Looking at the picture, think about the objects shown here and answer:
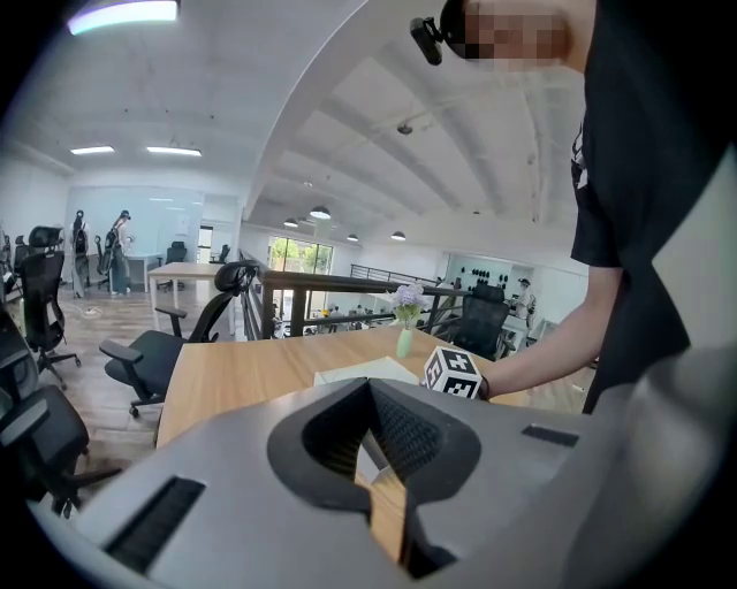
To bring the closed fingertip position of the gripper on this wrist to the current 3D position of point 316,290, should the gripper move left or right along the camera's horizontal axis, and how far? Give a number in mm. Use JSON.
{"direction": "left", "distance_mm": 260}

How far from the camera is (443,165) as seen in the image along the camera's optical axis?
10.625ft

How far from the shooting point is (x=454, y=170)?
3.317 meters

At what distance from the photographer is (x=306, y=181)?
452.0cm

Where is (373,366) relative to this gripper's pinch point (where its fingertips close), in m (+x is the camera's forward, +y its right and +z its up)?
(0.373, 0.008, -0.153)

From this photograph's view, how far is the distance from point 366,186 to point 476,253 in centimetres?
389.4

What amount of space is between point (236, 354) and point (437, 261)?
19.183 feet

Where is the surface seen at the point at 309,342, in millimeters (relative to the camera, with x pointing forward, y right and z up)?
(698, -248, -197)

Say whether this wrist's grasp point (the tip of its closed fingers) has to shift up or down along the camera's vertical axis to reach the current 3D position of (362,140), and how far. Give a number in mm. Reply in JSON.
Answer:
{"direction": "up", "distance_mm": 3270}

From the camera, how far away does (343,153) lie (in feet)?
11.071

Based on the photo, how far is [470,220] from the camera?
4.808 m

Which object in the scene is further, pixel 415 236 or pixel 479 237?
pixel 415 236

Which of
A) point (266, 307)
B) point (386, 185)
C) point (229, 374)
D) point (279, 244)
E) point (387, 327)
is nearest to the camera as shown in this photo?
point (229, 374)

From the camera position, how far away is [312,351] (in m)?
0.636

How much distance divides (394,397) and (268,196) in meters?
7.084

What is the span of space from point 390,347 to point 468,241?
17.820ft

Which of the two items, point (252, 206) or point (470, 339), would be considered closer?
point (470, 339)

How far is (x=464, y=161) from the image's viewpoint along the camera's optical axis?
279.2 cm

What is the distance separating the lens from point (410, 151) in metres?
3.082

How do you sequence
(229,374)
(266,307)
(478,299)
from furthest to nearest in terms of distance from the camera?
(478,299), (266,307), (229,374)

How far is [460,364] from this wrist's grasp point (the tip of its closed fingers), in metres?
0.204

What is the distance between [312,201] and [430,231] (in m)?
4.326

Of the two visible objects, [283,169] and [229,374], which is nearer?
[229,374]

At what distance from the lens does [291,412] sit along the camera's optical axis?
0.061m

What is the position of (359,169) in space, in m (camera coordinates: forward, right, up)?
(4.010, -0.219, 3.336)

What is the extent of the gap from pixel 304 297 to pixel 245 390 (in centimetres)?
50.0

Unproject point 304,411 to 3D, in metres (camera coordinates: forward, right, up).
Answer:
(0.063, -0.027, -0.049)
